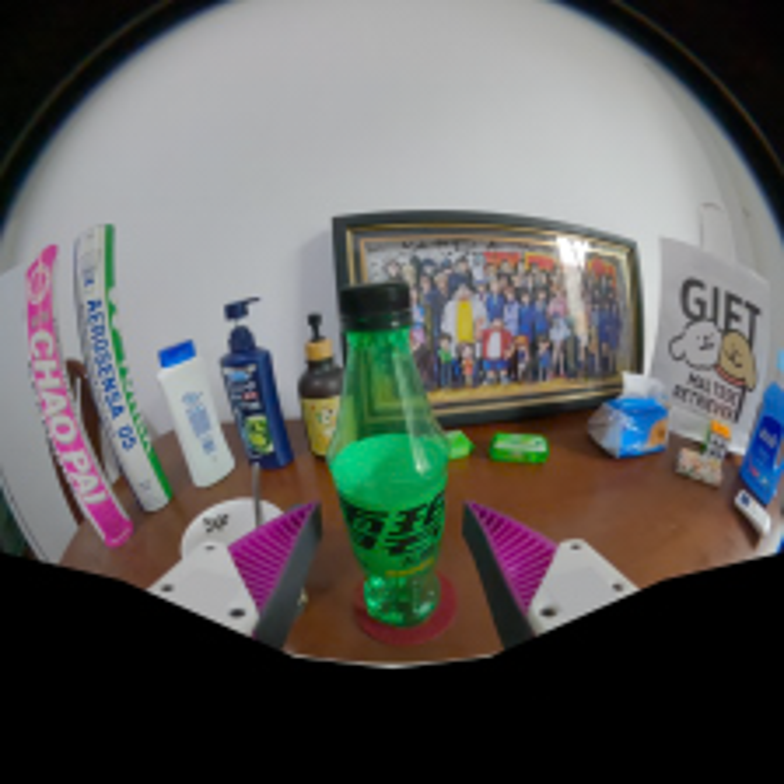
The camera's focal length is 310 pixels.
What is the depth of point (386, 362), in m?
0.124
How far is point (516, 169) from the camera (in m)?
0.433
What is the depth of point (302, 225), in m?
0.461
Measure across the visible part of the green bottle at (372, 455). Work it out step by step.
True size ≈ 5.5 cm
Edge pixels: (327, 455), (446, 455)
Size in the image = 446 − 327 = 119 px
